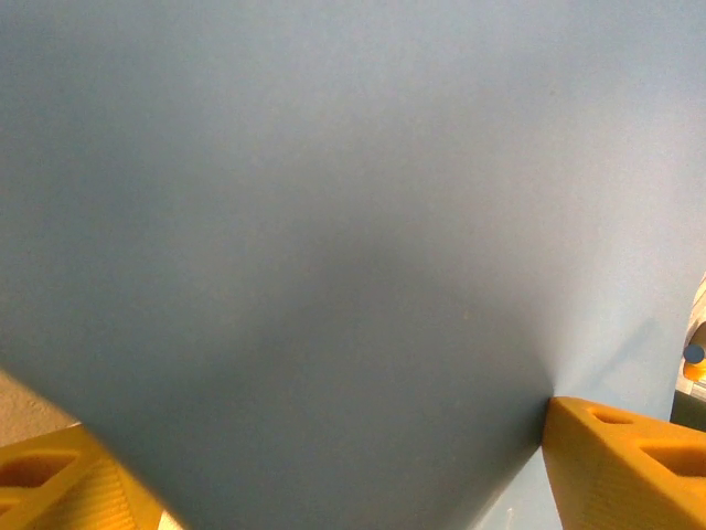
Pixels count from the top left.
Q: Find the depth of pixel (543, 398). Reply in plain English.
A: The depth of pixel (543, 398) is 3.8 inches.
Q: Less than 4 inches between the lens and pixel (40, 289)? Return a boolean.
A: true
Q: I need to know: is pixel (106, 172) nearer the camera than pixel (563, 94) is? Return a boolean.
A: true
Q: Compute the depth of pixel (349, 210) in camera coordinates. Reply in plain English.
A: Along the camera's viewing axis, pixel (349, 210) is 2.9 inches out.
Q: what is distance of pixel (473, 479) to the camera
Reply in plain English.
A: Measured from the camera, pixel (473, 479) is 3.6 inches away.
Q: Pixel (106, 172) to pixel (543, 398), how far? Reply in plain English.
A: The distance from pixel (106, 172) to pixel (543, 398) is 3.8 inches.
